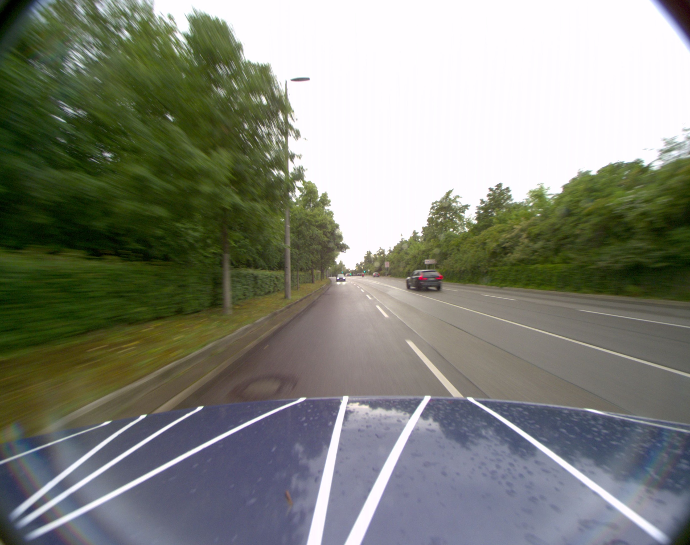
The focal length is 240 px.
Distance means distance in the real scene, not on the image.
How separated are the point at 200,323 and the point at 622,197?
17.3 metres

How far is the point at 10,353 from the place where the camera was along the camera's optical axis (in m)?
3.02

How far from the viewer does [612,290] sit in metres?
10.6

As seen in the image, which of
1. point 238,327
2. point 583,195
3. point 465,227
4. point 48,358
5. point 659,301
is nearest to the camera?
point 48,358

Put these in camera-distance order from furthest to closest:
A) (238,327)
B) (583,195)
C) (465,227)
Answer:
(465,227) → (583,195) → (238,327)

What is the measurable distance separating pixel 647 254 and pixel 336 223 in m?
22.0

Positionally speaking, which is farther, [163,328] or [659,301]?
[659,301]

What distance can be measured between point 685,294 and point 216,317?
15710 mm

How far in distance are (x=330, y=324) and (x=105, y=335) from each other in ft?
17.6

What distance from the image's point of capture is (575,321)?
7.17 meters

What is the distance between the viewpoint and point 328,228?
78.0ft

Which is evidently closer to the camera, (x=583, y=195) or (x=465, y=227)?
(x=583, y=195)

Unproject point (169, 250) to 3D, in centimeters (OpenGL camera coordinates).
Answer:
(-668, 93, -913)

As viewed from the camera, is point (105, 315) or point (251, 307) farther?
point (251, 307)

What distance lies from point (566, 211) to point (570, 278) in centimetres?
477

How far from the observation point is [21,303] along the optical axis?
121 inches

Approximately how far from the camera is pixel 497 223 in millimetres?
23206

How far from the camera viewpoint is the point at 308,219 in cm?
1723

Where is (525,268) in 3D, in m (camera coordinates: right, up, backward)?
(11.94, 0.45, -16.16)

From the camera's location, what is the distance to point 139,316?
4818 millimetres

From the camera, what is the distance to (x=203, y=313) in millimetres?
6854

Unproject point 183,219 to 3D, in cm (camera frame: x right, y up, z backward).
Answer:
(-423, 145, -628)

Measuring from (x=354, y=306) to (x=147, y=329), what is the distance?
8.46 metres
